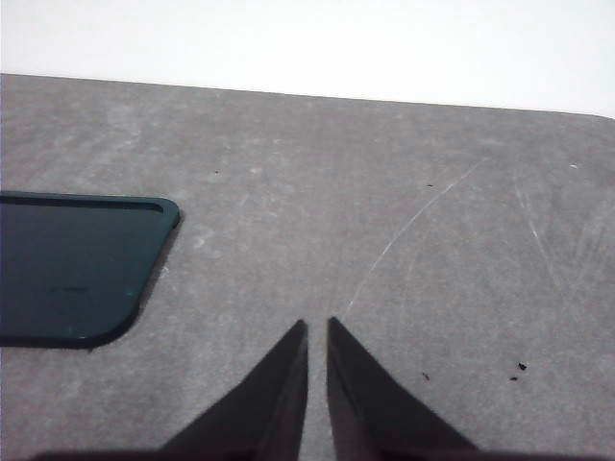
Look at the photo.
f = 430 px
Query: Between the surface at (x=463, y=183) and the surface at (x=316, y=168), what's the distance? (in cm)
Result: 16.0 cm.
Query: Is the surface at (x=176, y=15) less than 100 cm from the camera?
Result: Yep.
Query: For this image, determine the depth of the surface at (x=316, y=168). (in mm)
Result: 475 mm.
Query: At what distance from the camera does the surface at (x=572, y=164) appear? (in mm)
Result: 535 mm.
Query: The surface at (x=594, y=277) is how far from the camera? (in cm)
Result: 34.6 cm.
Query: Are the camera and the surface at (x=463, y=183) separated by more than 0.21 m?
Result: Yep.
